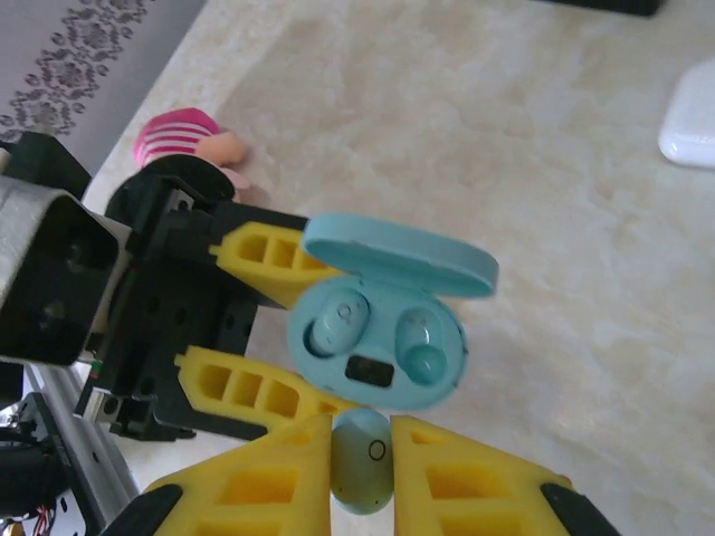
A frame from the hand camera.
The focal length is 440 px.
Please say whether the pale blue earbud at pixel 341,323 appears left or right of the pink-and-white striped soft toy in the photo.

right

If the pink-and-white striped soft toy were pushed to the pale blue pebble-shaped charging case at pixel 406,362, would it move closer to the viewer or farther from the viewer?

closer

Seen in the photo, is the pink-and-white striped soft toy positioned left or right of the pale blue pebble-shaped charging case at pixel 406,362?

left

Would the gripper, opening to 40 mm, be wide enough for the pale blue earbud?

yes

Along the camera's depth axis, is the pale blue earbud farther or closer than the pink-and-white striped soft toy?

closer

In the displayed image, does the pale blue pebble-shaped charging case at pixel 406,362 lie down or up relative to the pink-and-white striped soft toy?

down

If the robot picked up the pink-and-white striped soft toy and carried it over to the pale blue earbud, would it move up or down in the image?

down

